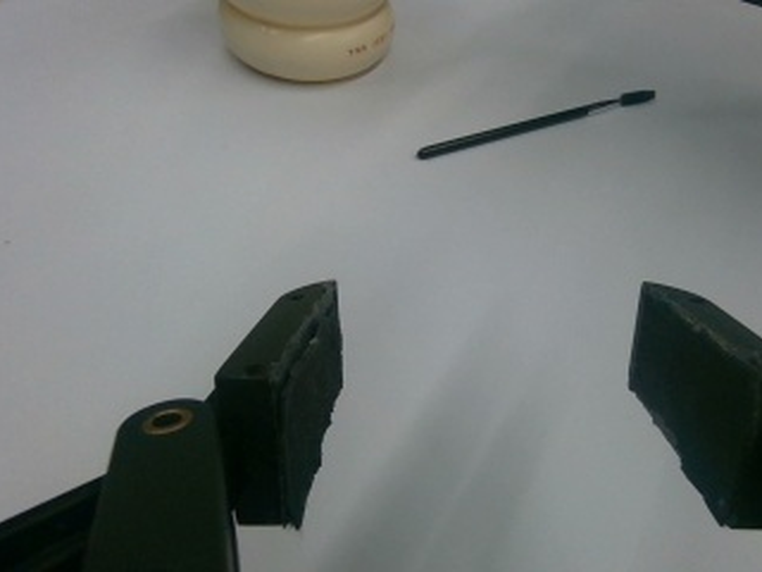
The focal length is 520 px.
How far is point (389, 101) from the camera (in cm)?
29.7
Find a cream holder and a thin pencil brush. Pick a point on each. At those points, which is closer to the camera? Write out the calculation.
Cream holder: at (301, 51), depth ≈ 27.9 cm
Thin pencil brush: at (634, 98), depth ≈ 32.2 cm
Compare the depths: 27.9 < 32.2
Closer to the camera: cream holder
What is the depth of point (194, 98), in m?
0.28
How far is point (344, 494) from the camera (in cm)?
16.7
